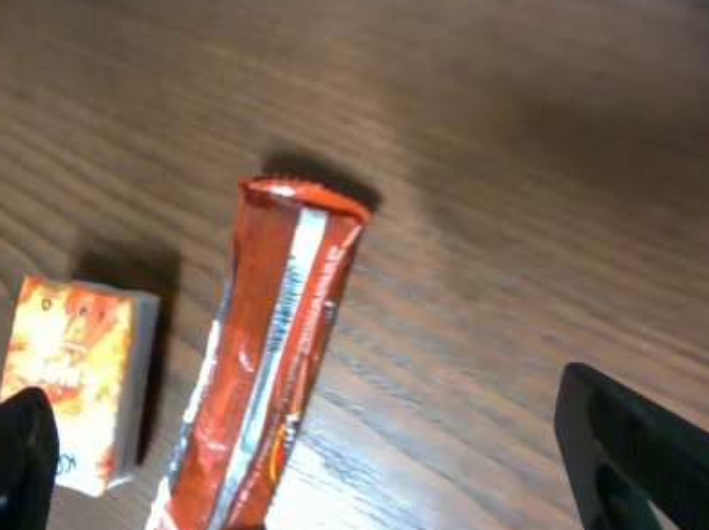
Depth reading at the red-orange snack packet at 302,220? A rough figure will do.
Approximately 21 centimetres
